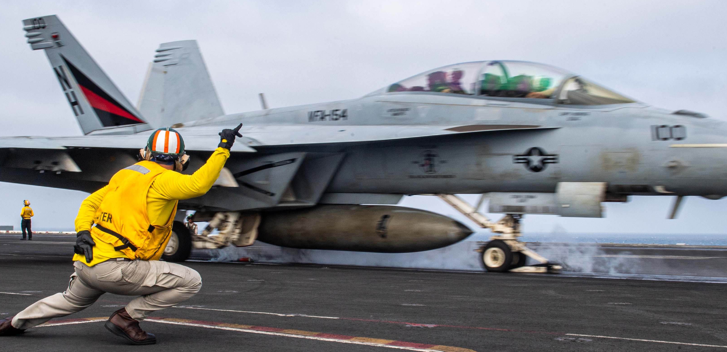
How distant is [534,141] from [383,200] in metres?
3.30

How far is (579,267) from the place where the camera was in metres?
15.5

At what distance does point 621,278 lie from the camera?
1202cm

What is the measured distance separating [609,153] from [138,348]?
28.5 ft

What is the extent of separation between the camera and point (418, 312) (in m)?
7.09

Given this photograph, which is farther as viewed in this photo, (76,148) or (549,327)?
(76,148)

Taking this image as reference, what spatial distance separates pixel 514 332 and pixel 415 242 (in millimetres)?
8017

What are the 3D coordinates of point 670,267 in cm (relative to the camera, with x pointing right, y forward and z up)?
(614, 1596, -183)

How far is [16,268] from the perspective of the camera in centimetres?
1358

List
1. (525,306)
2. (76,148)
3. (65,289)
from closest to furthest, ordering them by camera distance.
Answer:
(525,306)
(65,289)
(76,148)

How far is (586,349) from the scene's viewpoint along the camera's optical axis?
499 cm

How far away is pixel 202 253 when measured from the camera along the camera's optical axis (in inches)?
834

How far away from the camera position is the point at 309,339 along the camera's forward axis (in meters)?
5.32

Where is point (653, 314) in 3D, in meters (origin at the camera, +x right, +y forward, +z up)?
(2.54, 7.01, -1.21)

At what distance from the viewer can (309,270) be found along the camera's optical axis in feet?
44.5

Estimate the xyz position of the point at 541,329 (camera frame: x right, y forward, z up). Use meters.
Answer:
(1.32, 5.95, -1.14)

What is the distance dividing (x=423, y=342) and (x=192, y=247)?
475 inches

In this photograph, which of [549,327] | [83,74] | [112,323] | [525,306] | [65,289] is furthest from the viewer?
[83,74]

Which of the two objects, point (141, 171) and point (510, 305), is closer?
point (141, 171)

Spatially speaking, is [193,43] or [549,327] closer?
[549,327]

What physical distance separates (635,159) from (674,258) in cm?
899

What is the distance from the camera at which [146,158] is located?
538cm

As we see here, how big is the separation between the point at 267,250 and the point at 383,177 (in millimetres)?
7929
